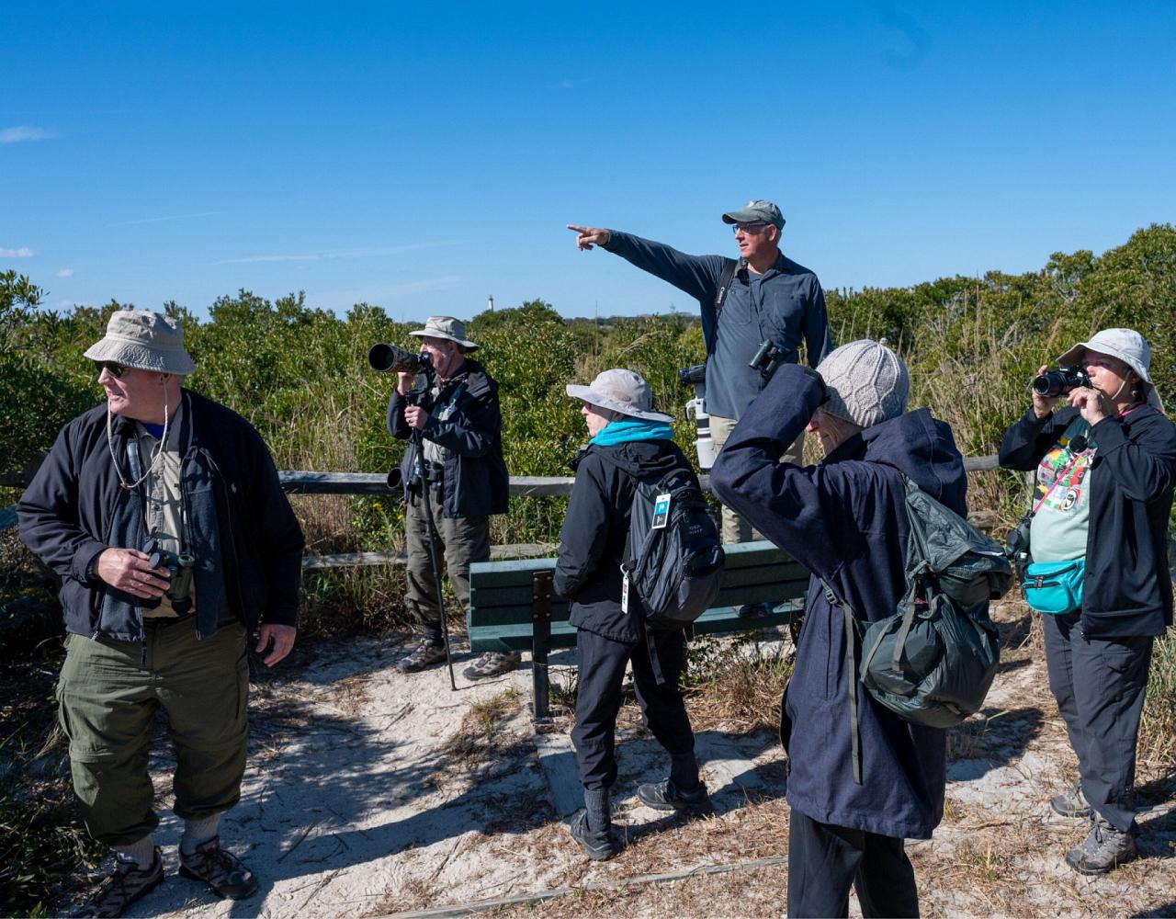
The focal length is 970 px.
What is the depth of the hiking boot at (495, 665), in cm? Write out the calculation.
Edges: (463, 670), (520, 660)
Real size ~ 31.2 cm
Size in pixels = sqrt((520 - 463)**2 + (670 - 660)**2) = 58 px
Distance = focal length * real size / size in pixels = 970 * 31.2 / 58 = 521.8 cm
